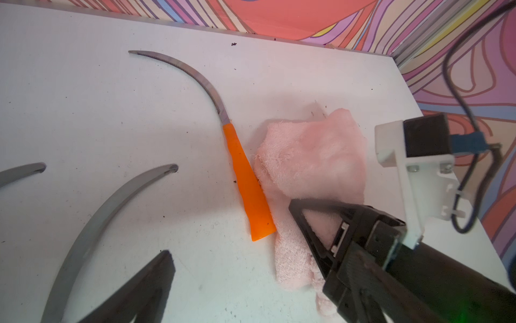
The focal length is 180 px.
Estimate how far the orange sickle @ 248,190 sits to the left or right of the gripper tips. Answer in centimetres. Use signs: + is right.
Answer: -1.3
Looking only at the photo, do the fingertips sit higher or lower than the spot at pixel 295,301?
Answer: higher
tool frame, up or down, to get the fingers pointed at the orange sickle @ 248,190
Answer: down
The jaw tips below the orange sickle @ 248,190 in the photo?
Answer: yes
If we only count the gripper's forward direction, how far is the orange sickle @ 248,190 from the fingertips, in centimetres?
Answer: 12.3
